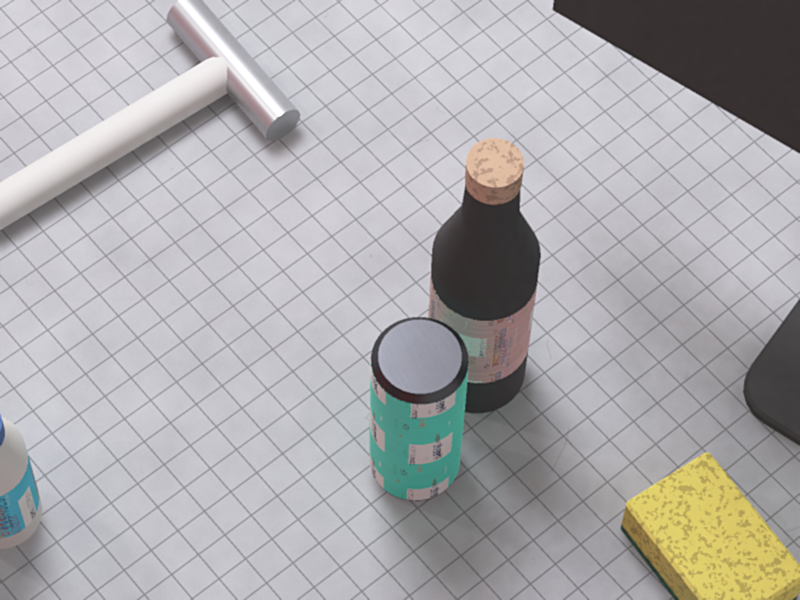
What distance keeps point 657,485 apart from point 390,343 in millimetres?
186

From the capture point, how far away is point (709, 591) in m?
1.333

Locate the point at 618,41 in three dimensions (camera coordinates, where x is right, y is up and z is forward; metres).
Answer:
(0.125, 0.147, 1.367)

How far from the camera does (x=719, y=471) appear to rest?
1.369m

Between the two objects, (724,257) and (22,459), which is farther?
(724,257)

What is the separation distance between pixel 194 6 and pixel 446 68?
16.6cm

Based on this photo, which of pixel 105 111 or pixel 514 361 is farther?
pixel 105 111

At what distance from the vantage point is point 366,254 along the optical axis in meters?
1.476

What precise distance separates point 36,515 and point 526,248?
325 millimetres

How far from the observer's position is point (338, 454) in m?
1.410

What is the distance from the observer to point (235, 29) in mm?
1556

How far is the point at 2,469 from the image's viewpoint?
1.304 m

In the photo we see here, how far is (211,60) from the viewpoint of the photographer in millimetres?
1515

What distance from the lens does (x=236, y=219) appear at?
4.877ft

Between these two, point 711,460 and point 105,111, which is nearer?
point 711,460

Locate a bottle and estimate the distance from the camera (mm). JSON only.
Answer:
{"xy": [488, 275], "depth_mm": 1292}

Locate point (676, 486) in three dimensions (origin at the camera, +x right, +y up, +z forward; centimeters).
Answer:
(15.7, -10.6, 136.4)

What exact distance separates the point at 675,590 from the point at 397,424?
19.1 centimetres
